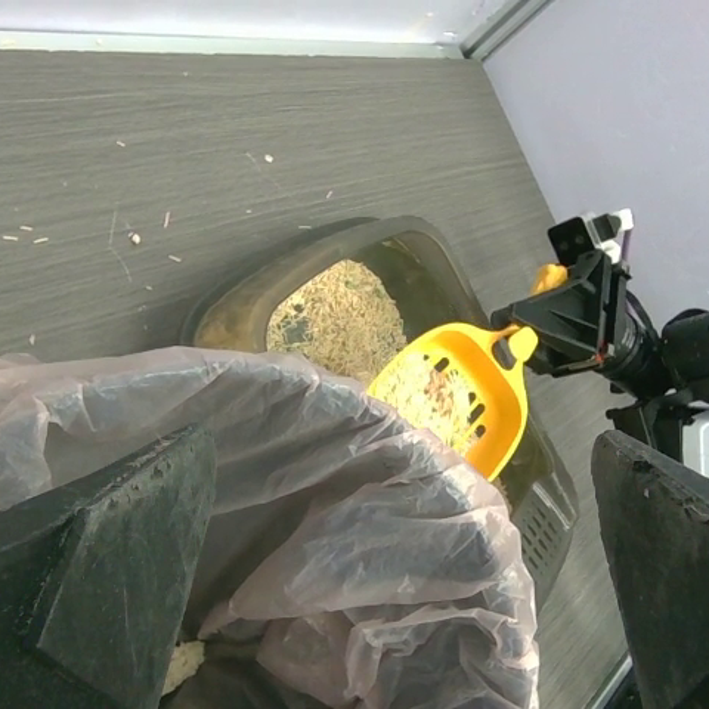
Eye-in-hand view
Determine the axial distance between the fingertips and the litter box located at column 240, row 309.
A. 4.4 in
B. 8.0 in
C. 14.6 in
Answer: B
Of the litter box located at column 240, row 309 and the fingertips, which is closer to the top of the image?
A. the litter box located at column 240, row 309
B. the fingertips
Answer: A
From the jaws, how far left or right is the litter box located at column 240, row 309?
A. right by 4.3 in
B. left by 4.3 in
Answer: B
